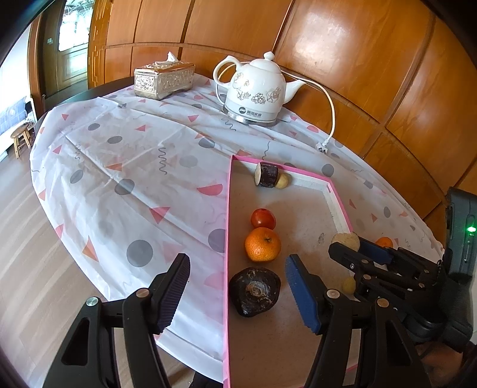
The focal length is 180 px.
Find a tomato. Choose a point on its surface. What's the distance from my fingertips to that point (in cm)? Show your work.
Where the fingertips would meet: at (236, 255), depth ~ 13.1 cm
Tomato: at (262, 217), depth ~ 21.3 cm
Forward = object depth - fingertip depth = 21.3 - 13.1 = 8.2 cm
Right of the fingertips ~ 3.0 cm
Down from the fingertips ~ -2.4 cm
Distance = sqrt(forward**2 + right**2 + down**2) = sqrt(8.2**2 + 3.0**2 + (-2.4)**2) = 9.1 cm
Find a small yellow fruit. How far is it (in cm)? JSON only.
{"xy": [283, 178], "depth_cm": 27.0}
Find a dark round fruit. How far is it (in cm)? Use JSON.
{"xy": [254, 289], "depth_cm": 15.4}
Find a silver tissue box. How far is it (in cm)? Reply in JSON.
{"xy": [156, 80], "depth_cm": 37.2}
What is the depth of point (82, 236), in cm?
17.0
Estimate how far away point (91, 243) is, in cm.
16.9
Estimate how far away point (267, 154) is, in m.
0.35
